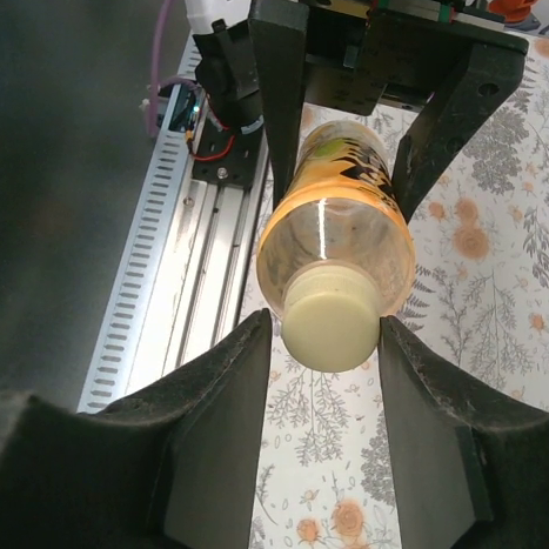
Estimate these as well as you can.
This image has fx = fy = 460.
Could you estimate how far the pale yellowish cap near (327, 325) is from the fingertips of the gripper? 1.3 centimeters
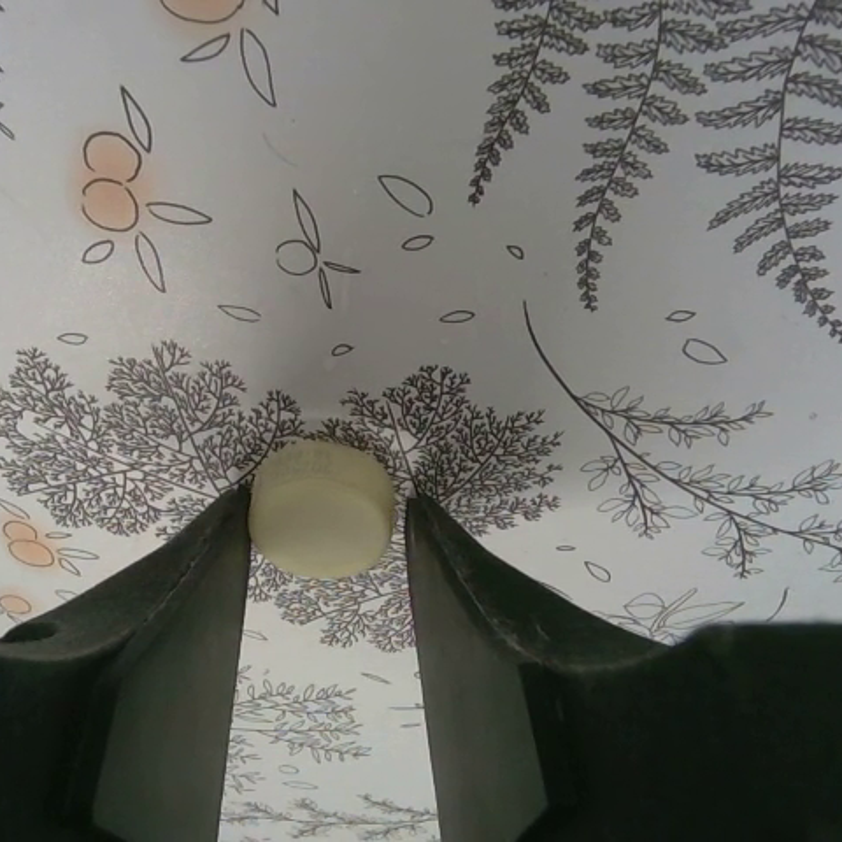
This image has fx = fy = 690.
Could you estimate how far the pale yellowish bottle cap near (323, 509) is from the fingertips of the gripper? 1.4 centimeters
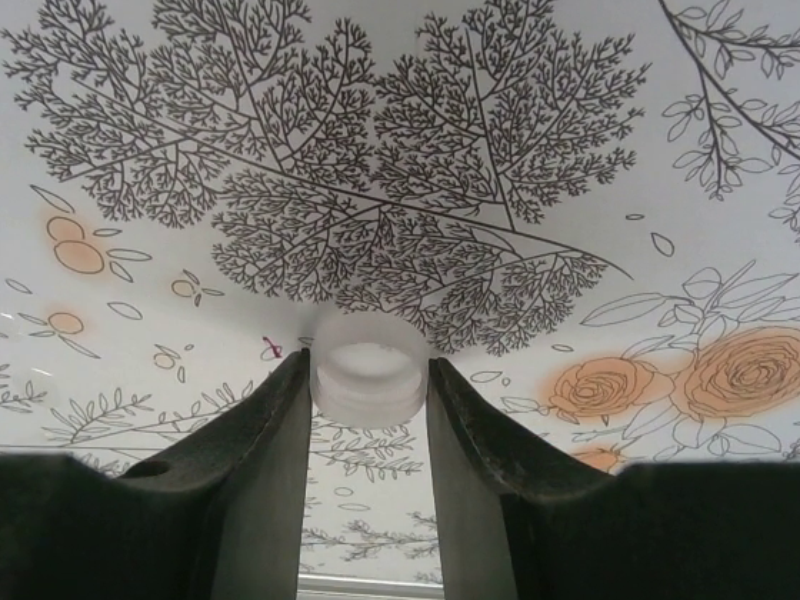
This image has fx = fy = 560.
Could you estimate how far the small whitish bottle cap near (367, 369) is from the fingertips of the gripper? 0.2 centimeters
